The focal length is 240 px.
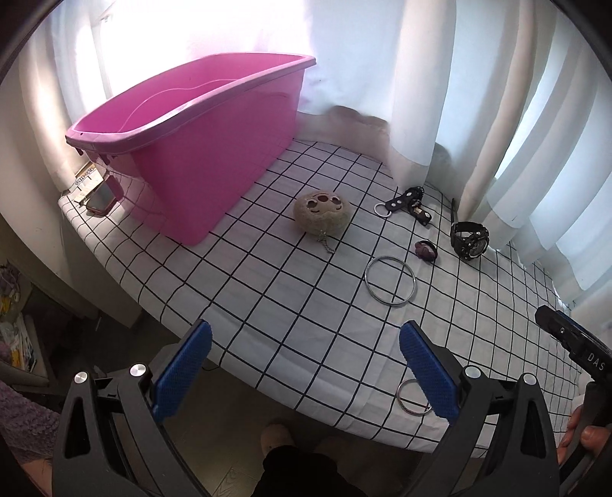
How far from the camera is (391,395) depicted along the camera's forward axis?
0.213 metres

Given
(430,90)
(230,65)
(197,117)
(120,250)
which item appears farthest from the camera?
(230,65)

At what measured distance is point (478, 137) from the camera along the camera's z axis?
265 millimetres

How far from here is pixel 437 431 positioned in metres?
0.185

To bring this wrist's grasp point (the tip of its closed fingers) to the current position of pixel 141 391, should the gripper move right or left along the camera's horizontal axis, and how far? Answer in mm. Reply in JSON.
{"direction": "left", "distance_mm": 53}

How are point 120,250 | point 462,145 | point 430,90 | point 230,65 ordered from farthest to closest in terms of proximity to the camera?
1. point 230,65
2. point 462,145
3. point 120,250
4. point 430,90

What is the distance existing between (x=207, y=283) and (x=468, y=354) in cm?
35.3

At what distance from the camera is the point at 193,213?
24.8 centimetres

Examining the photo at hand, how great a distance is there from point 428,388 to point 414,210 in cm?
33.5

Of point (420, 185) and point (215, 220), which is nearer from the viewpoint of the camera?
point (215, 220)

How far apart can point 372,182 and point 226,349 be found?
1.147 feet

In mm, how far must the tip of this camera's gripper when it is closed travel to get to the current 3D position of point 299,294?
141

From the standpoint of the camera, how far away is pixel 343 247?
0.313 metres

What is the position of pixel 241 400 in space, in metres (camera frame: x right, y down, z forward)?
(-0.262, 0.578, 0.785)

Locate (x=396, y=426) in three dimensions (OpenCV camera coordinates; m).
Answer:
(0.098, 0.187, 0.193)

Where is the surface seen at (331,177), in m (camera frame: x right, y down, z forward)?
(0.043, -0.134, 0.389)

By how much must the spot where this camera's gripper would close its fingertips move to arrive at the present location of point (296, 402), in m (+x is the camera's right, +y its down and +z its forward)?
(-0.010, 0.117, 0.079)

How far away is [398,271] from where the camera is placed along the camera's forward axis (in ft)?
0.984

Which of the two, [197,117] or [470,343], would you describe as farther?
[470,343]

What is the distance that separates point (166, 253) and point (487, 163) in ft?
1.588

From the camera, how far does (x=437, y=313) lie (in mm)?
270

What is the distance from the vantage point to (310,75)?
0.333 metres

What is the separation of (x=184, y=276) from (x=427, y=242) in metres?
0.345

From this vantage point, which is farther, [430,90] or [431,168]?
[431,168]

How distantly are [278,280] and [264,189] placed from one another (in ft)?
0.531

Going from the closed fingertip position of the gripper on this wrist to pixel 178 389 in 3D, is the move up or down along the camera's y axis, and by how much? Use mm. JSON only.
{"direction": "down", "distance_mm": 17}

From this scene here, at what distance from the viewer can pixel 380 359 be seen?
235mm
